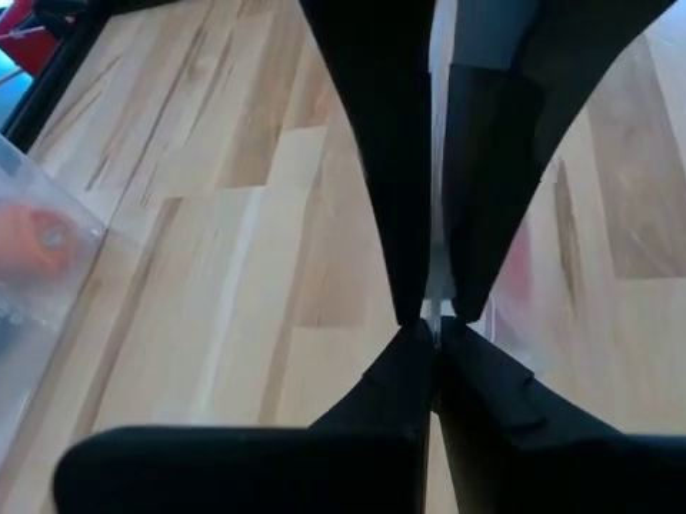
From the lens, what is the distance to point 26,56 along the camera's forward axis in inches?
85.35

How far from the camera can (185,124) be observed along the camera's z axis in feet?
1.352

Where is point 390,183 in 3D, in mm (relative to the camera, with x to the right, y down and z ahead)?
(9, -13, 81)

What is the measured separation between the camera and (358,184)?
31.4cm

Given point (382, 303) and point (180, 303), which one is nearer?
point (382, 303)

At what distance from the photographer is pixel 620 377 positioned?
20.3 centimetres

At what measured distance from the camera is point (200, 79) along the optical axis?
440mm

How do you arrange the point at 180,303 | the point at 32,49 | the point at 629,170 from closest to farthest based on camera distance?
the point at 629,170, the point at 180,303, the point at 32,49

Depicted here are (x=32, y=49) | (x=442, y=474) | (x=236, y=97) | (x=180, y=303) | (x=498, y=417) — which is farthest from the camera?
(x=32, y=49)

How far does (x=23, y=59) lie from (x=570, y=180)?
8.599ft

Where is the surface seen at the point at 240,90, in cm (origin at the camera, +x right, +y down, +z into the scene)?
(-8.8, -14.5, 41.1)

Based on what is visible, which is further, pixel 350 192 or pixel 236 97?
pixel 236 97

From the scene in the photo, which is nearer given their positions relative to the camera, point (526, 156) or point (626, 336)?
point (526, 156)

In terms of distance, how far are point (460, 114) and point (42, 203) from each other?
1.105 feet

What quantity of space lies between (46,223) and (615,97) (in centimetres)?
39.4

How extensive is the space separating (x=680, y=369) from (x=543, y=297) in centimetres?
6.8

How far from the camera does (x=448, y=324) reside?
0.098 metres

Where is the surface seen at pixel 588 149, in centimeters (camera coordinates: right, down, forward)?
(14.9, -6.6, 27.0)

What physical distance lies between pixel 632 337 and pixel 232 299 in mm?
227

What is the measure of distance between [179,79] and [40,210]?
0.187 meters

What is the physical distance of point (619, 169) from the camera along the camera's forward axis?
0.840ft

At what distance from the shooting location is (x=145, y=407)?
0.279 m

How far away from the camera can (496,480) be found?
0.060 meters
